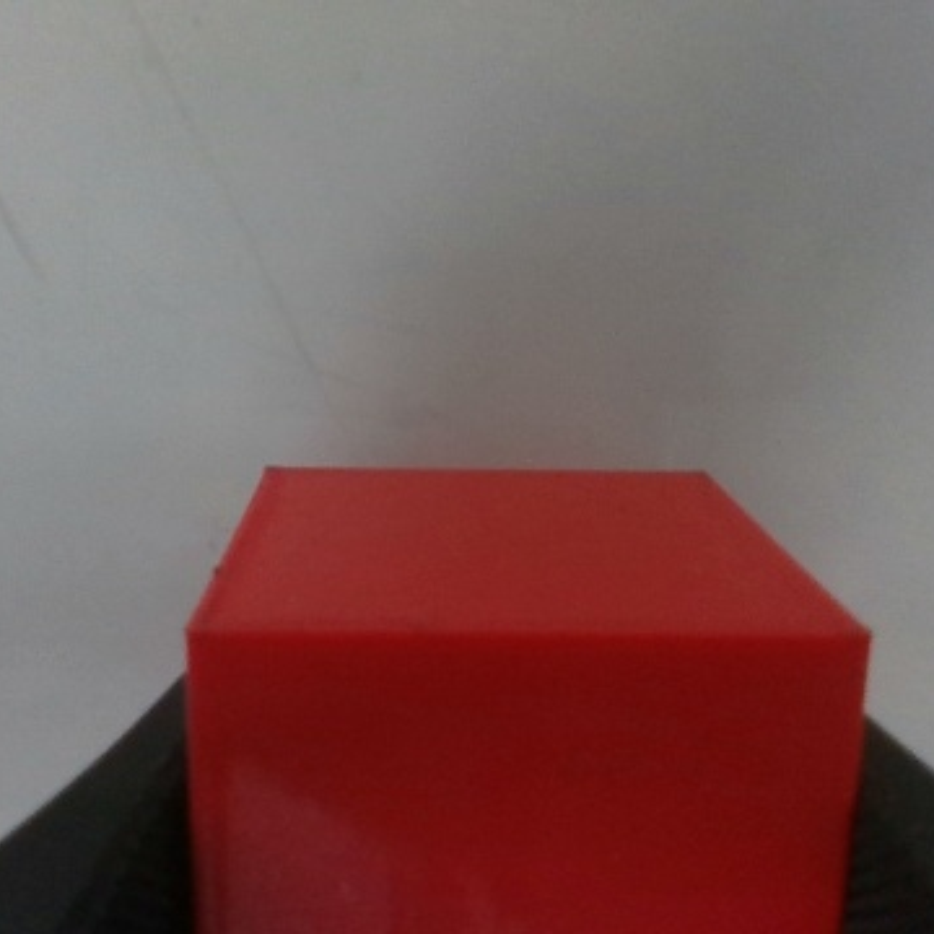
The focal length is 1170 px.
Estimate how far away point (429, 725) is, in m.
0.082
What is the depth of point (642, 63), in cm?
13.7
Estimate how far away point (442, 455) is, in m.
0.144
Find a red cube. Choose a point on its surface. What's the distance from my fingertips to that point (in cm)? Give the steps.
Where the fingertips would meet: at (483, 789), depth: about 11.9 cm
Red cube: at (522, 701), depth: about 8.1 cm
Forward = object depth - fingertip depth = 8.1 - 11.9 = -3.8 cm
Right of the fingertips: about 0.0 cm
Down from the fingertips: about -1.6 cm
Straight-line distance = sqrt(forward^2 + right^2 + down^2) = sqrt((-3.8)^2 + 0.0^2 + (-1.6)^2) = 4.1 cm
